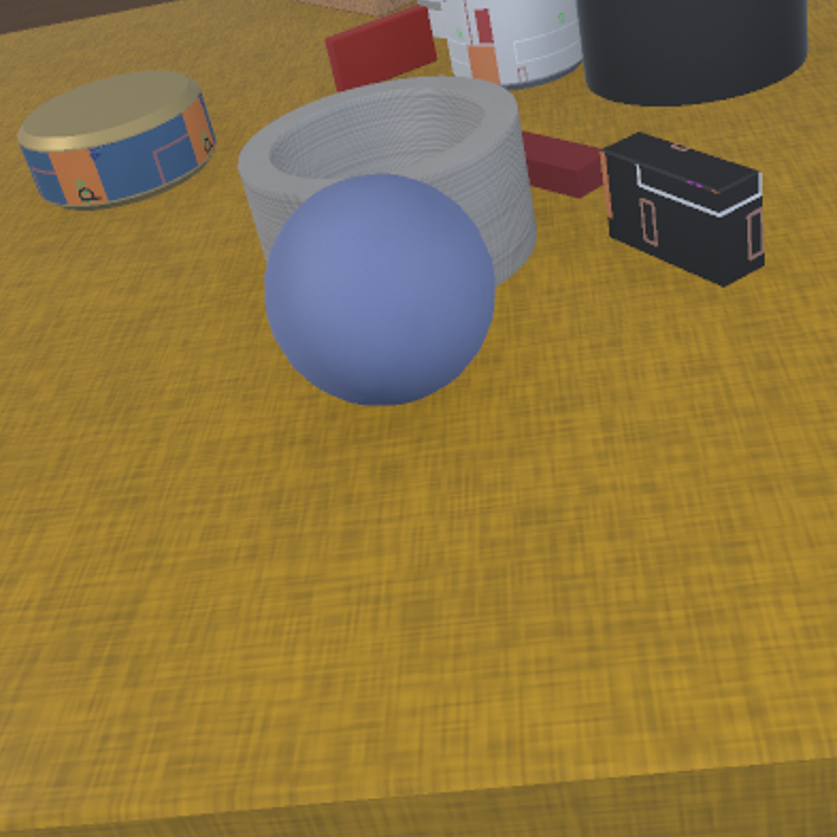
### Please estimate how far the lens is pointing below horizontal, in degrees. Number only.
34

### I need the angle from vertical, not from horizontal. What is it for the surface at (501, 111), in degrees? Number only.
89

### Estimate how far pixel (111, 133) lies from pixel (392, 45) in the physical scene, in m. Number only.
0.157

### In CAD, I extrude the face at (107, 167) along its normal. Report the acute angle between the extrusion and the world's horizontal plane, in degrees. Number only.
0

